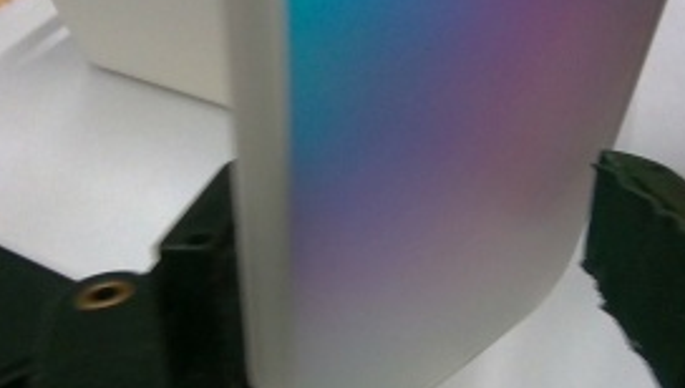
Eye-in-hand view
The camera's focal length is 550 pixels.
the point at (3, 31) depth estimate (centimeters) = 36.3
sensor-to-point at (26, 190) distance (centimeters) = 28.0
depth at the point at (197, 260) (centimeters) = 7.5
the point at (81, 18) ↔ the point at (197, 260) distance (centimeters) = 27.2
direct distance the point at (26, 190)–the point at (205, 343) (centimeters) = 24.3
